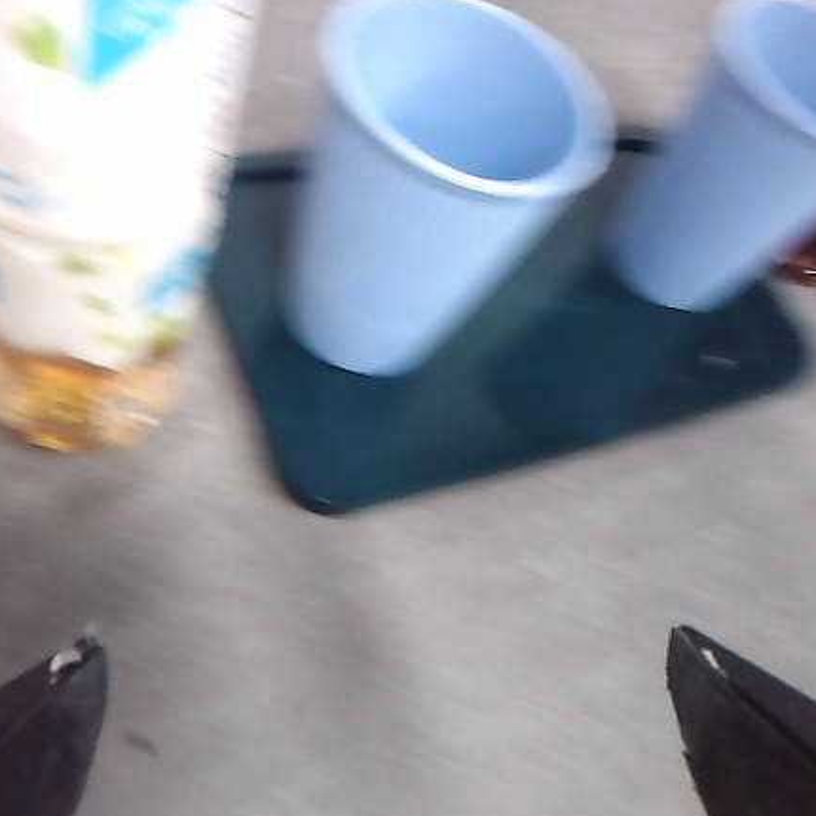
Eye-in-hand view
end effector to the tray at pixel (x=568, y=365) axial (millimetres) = 245
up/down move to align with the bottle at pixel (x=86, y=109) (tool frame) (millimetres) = up: 74
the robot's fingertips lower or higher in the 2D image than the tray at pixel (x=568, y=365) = lower
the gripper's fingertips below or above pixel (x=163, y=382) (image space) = below
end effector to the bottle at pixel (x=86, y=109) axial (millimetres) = 79
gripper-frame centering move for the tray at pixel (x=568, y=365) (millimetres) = right: 73; down: 22
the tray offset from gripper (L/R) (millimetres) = right: 73
